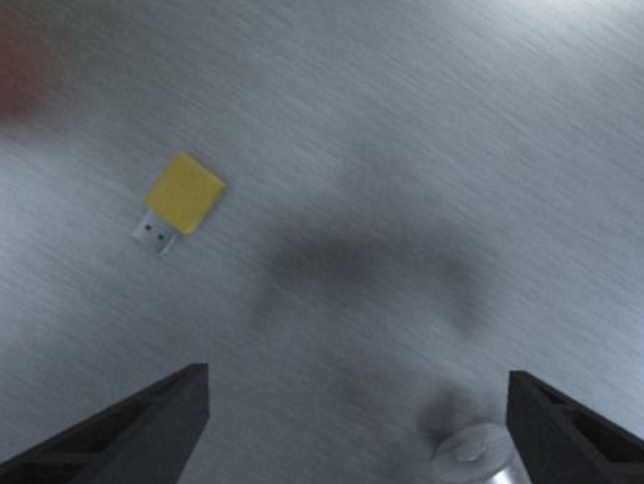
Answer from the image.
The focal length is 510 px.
the plug seen at 178,202 observed depth (centimetres):
18
the point at 182,108 observed depth (centimetres):
18
the point at 166,261 observed depth (centimetres):
19
the point at 623,261 observed depth (centimetres):
17
the point at 592,108 observed depth (centimetres):
16
the point at 64,91 observed depth (centimetres):
18
dist the point at 294,68 to the plug seen at 178,202 (centimetres):
6
